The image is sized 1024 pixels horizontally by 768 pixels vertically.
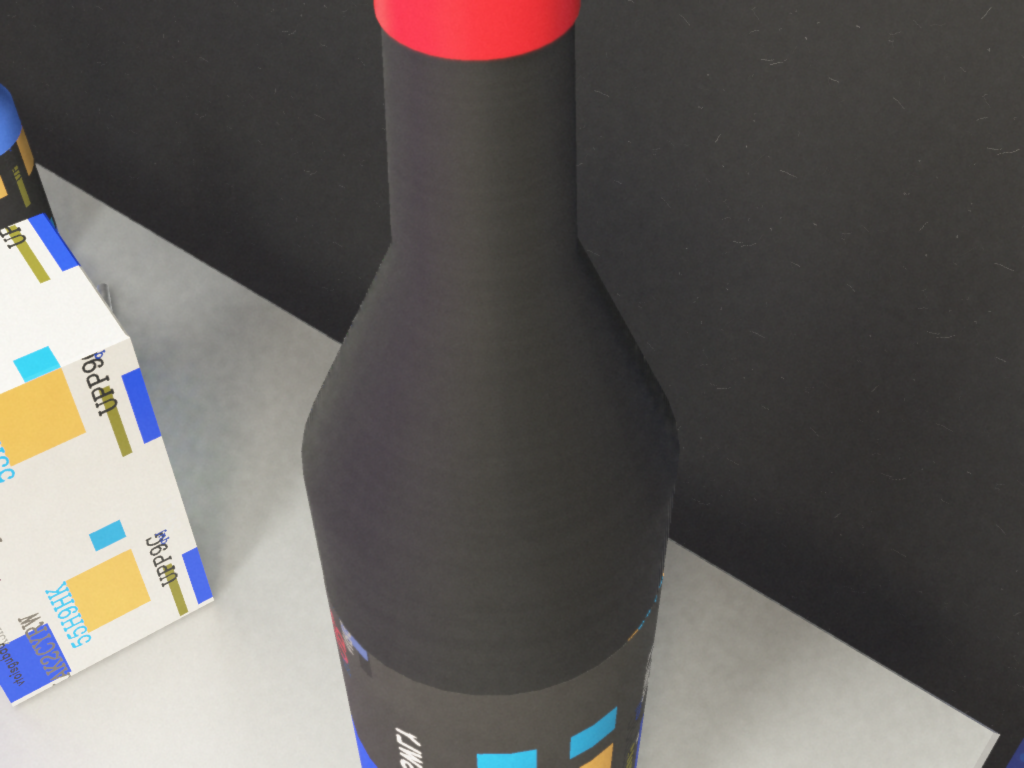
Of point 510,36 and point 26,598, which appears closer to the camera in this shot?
point 510,36

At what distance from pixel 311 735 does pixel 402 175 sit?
0.877 feet

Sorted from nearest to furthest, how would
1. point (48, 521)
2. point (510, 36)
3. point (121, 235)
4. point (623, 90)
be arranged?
point (510, 36) → point (48, 521) → point (623, 90) → point (121, 235)

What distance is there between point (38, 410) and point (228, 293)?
21.2 centimetres

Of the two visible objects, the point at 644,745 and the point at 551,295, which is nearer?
the point at 551,295

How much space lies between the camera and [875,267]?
0.508 metres

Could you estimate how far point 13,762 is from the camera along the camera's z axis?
1.352ft

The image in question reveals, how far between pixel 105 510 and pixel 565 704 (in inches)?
7.30

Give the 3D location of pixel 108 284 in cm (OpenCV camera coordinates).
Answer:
(-17.7, -4.4, 56.4)

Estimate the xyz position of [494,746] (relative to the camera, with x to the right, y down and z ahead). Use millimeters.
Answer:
(-4, 78, 276)

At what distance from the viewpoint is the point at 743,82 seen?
494 millimetres

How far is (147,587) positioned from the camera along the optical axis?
1.399ft

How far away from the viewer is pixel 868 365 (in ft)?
1.777

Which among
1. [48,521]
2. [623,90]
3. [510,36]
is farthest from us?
[623,90]

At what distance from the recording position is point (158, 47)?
74.7 centimetres

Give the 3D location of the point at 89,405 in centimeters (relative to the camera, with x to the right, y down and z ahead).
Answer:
(-11.9, 0.6, 36.2)

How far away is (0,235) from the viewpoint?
38.4 centimetres

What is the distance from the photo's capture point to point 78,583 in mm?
406

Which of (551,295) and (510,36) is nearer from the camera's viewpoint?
(510,36)

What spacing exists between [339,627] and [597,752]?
6.8cm

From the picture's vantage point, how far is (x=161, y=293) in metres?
0.560

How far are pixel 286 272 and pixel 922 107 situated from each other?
0.461 metres

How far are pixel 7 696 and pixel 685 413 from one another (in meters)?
0.345
